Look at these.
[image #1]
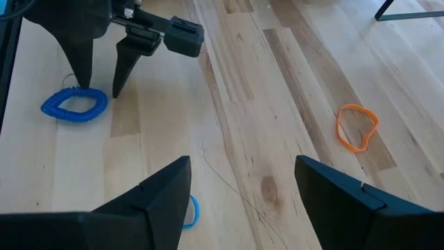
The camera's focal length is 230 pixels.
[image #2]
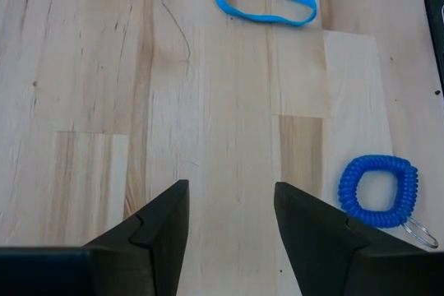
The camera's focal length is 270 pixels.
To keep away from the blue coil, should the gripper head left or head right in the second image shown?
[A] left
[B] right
A

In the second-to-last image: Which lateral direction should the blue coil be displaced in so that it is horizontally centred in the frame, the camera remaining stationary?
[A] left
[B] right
B

